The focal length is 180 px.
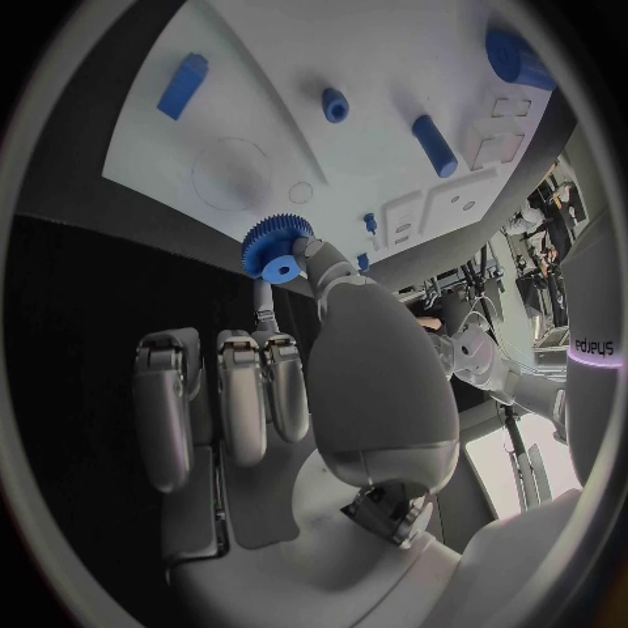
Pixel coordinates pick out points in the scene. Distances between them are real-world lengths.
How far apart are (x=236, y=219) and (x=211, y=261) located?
7.1 cm

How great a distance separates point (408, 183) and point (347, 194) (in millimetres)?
74

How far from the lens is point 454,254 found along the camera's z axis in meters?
0.434

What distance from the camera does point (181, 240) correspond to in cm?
14.8

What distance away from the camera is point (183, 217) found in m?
0.127

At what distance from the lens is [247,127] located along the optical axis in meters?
0.083

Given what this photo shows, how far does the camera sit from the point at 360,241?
0.258 m

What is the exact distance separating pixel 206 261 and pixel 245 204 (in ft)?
0.301

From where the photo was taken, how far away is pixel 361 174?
0.129 metres

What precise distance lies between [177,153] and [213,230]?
3.29 inches

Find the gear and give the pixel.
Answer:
(276,247)

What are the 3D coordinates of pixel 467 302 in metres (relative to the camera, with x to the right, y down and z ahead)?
(1.378, -0.072, 1.164)

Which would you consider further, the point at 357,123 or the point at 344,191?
the point at 344,191

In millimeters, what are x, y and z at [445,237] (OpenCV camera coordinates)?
(311, -138, 317)

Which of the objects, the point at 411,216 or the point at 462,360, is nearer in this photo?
the point at 411,216

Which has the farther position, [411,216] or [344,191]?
[411,216]

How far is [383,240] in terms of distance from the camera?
26.6 centimetres

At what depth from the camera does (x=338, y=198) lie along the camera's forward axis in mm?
166
